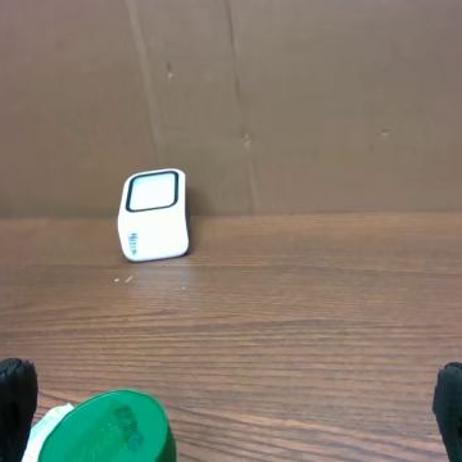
Question: Relative to the gripper's current aim, how far over and up or down is the green cap @ (114, 430)?
(A) left by 0.064 metres, then down by 0.114 metres
(B) right by 0.064 metres, then down by 0.114 metres
(C) left by 0.064 metres, then up by 0.114 metres
(D) right by 0.064 metres, then up by 0.114 metres
Answer: A

Question: Looking at this photo, what's the depth of the green cap @ (114, 430)?
(A) 0.215 metres
(B) 0.113 metres
Answer: A

